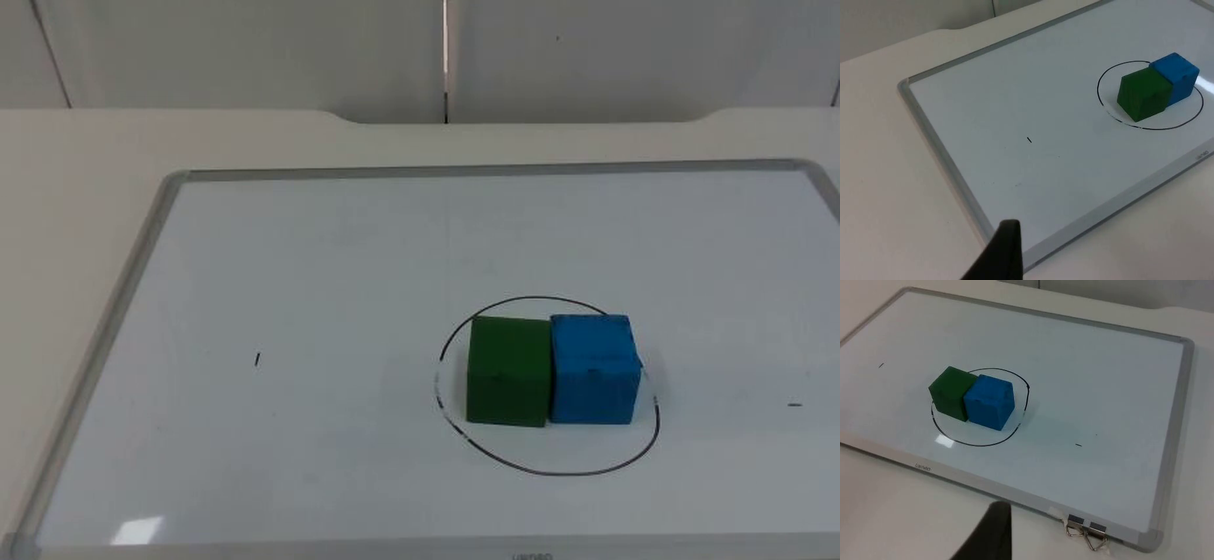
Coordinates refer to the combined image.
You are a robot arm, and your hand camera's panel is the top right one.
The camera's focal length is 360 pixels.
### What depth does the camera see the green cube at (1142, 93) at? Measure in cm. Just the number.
48.0

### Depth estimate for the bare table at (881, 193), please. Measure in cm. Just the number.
46.8

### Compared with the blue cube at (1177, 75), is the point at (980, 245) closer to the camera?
Yes.

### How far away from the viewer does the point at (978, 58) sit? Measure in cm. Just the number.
64.2

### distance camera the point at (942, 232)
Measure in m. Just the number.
0.424

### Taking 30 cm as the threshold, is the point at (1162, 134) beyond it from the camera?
Yes.

